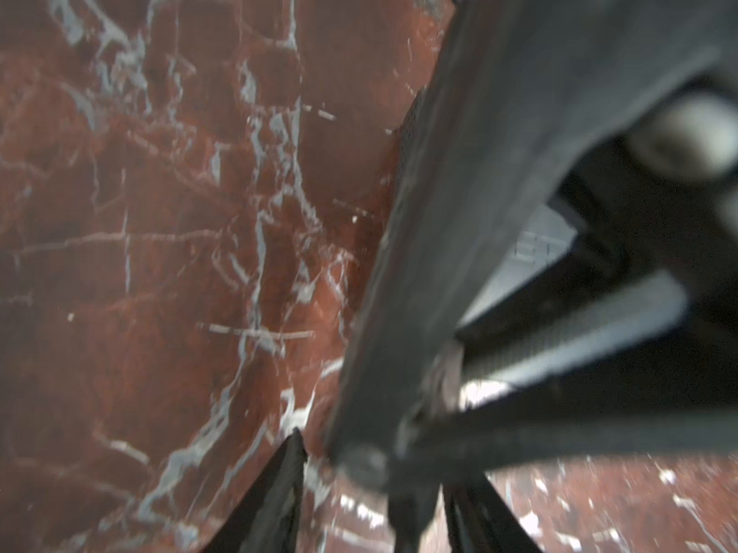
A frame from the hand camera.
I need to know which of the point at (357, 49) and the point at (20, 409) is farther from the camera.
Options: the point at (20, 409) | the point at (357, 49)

the point at (357, 49)

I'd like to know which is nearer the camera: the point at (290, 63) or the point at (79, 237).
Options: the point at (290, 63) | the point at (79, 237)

the point at (79, 237)

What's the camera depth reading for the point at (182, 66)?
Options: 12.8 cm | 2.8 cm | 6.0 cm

12.8 cm

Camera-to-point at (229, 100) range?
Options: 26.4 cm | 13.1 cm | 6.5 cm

13.1 cm

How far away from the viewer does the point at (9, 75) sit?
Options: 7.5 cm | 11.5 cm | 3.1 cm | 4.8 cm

11.5 cm

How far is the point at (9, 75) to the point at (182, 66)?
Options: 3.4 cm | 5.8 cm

5.8 cm

